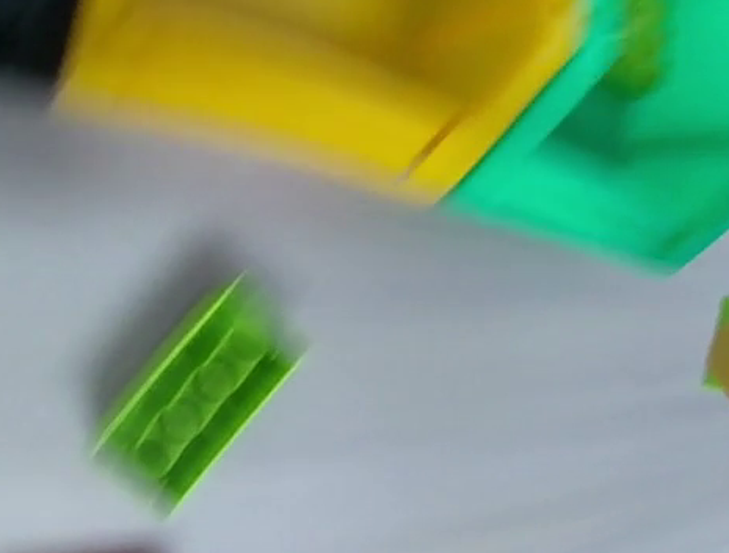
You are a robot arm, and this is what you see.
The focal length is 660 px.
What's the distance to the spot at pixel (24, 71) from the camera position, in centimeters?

14.1

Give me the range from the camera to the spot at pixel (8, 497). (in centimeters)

17.3

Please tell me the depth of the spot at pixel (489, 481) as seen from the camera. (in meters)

0.260

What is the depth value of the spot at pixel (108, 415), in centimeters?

19.0

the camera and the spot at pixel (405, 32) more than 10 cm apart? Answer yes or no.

Yes

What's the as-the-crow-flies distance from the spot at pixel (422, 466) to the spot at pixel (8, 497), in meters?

0.153

